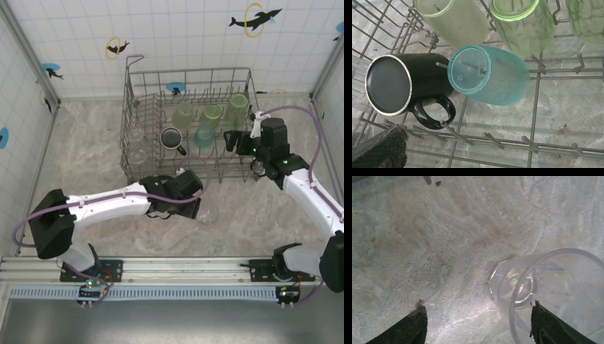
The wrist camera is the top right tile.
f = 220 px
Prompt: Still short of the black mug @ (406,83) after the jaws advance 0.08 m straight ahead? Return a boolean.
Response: true

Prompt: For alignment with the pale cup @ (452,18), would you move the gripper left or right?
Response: left

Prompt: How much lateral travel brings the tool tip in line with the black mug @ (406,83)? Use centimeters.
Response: 13.1 cm left

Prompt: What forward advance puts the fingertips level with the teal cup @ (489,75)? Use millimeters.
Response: 127 mm

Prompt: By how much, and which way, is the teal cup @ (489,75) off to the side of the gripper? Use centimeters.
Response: 2.3 cm left

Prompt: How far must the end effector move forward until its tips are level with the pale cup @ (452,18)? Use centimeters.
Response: 21.3 cm

